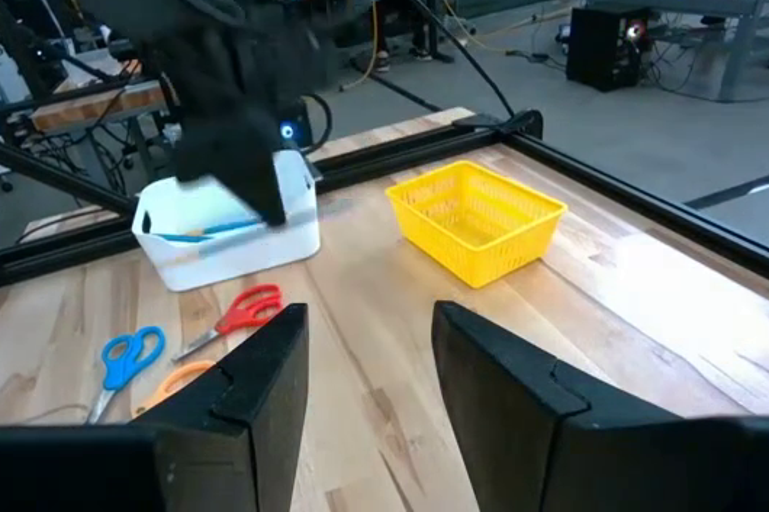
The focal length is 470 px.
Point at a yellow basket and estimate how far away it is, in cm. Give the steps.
Pixel: (475, 219)
Opposite edges: (395, 186), (540, 255)
Apparent size = sqrt((540 - 395)^2 + (255 - 186)^2) = 161 px
Physical size: about 16.7 cm
Distance = focal length * physical size / apparent size = 470 * 16.7 / 161 = 48.8 cm
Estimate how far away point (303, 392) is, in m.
0.095
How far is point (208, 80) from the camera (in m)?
0.296
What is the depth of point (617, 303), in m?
0.403
